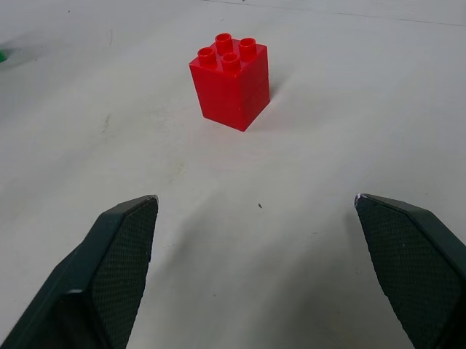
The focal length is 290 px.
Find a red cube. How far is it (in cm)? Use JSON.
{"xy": [231, 81], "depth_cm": 14.8}
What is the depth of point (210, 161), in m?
0.160
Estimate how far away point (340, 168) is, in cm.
14.0
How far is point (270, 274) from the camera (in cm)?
11.5
